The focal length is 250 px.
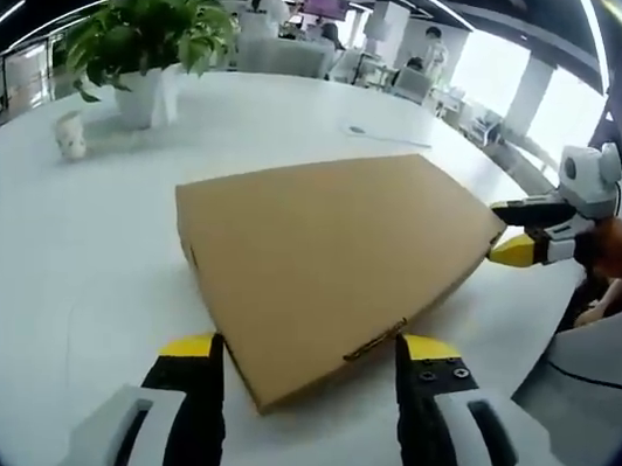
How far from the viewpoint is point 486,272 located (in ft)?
1.01

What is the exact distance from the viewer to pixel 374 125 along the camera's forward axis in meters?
0.62

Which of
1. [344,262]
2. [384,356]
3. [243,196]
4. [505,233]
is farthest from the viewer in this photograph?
[505,233]

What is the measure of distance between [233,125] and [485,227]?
0.46 m

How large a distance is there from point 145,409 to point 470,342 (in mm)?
299

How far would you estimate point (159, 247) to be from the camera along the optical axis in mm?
224

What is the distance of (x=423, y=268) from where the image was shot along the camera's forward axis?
14.8 centimetres

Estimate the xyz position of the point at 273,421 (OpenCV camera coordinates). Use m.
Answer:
(-0.028, 0.140, 0.144)

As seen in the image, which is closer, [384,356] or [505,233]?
[384,356]

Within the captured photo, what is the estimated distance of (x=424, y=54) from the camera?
251.1 cm

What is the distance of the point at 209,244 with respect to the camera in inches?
5.04

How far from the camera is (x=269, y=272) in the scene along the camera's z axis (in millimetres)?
123

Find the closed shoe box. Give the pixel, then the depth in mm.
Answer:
(331, 259), 137 mm

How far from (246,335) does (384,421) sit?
0.15 meters

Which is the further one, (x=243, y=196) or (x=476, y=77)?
(x=476, y=77)

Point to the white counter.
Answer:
(62, 277)

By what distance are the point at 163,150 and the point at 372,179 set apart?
34.1cm

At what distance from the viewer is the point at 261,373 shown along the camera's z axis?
0.282 feet

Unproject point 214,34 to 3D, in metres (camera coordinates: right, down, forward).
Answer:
(-0.197, -0.410, 0.359)
